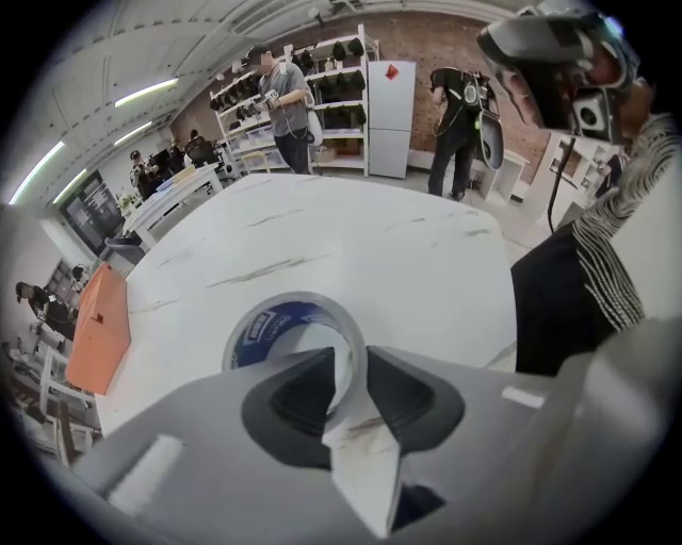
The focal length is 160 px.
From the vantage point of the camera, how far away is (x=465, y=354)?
0.365 feet

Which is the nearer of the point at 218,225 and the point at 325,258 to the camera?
the point at 325,258

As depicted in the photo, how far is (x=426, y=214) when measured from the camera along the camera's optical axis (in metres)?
0.234

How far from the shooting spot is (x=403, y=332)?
132 mm

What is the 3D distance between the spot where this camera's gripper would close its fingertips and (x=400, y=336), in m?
0.047

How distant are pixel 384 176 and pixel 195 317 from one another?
8.407 ft

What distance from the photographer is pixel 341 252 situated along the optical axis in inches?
7.70

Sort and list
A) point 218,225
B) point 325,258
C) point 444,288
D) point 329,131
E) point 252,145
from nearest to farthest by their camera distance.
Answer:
point 444,288, point 325,258, point 218,225, point 329,131, point 252,145

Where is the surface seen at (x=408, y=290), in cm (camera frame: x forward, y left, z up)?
(15.7, -6.7, -1.9)

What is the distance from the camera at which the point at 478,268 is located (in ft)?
0.538

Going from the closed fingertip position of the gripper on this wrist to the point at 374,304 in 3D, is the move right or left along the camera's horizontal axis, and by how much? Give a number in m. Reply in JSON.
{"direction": "right", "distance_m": 0.023}

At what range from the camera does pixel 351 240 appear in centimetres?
20.8

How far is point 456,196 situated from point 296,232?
6.613 feet

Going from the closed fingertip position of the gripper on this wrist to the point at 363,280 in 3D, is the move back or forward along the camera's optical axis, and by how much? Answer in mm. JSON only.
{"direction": "forward", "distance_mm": 59}

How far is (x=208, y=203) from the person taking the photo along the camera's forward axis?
0.362 m

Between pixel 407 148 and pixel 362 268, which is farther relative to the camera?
pixel 407 148

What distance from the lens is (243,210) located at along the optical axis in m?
0.296

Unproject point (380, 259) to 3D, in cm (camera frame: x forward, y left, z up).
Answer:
(18.5, -4.5, 1.4)

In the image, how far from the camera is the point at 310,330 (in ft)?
0.446

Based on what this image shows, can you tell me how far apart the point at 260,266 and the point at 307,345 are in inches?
4.76

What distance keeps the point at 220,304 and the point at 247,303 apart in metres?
0.041

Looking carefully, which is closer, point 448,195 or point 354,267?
point 354,267

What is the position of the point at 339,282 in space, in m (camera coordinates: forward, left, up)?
(0.169, 0.004, -0.012)

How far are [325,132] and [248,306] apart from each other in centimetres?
269.9

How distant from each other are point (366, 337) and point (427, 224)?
0.621 feet

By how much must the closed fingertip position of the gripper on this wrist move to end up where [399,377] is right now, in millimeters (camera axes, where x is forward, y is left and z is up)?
(-37, -22, -3)

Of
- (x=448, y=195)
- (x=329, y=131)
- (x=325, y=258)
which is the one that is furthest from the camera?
(x=329, y=131)
